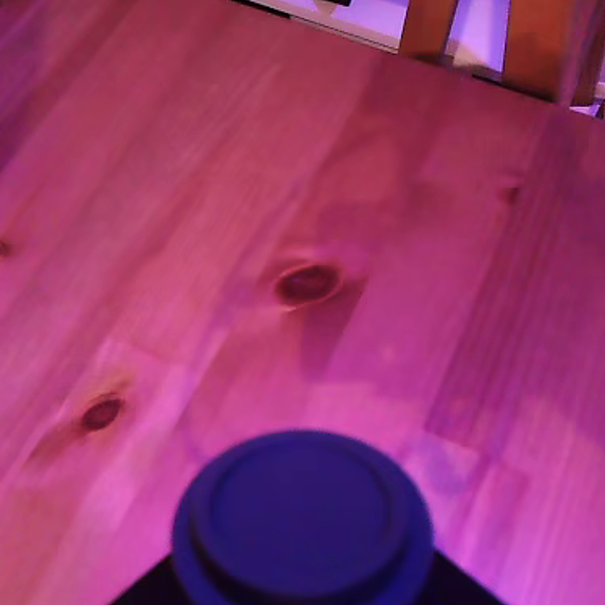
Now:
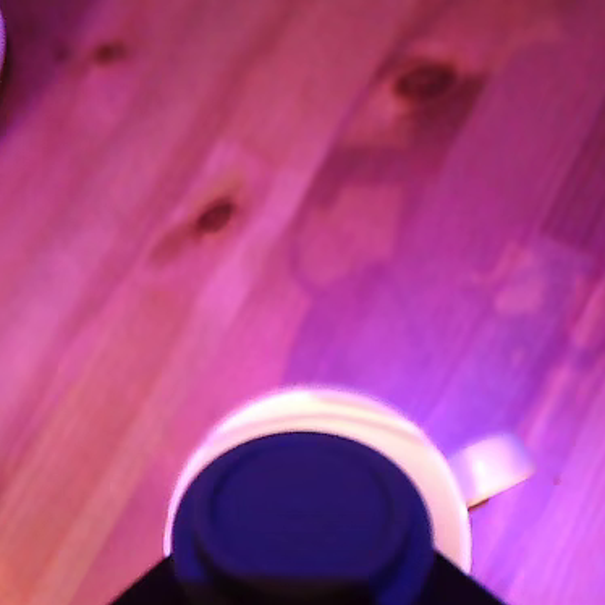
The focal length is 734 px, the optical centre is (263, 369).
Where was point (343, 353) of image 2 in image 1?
hidden
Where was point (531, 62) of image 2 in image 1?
[404, 267]
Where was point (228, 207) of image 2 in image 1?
[116, 404]
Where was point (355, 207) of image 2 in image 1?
[244, 405]
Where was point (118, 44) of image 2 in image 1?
[3, 242]
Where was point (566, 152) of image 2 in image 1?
[443, 352]
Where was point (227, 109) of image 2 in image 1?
[114, 306]
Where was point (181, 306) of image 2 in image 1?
[62, 513]
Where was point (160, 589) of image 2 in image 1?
on the gripper
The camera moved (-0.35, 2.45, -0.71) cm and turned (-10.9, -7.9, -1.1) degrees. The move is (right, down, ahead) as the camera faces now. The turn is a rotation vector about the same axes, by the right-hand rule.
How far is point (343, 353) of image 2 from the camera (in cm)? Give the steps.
In image 1: hidden, so can't triangulate
Estimated depth ≈ 28.3 cm
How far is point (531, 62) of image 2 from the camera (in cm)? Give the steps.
In image 1: (404, 267)
Lens distortion: small
With the camera's turn undone = (404, 267) rotated by (10.9, 7.9, 1.1) degrees = (526, 116)
Parallax in y = 116 - 62 = 54 px
Pixels from centre = 116 - 369 = -253 px
Depth = (focal length * move down - pixels from centre * move ahead) / parallax = (734 * 2.45 - (-253) * (-0.71)) / 54 = (1798.3 - 179.63) / 54 = 1618.67 / 54 = 30.0 cm
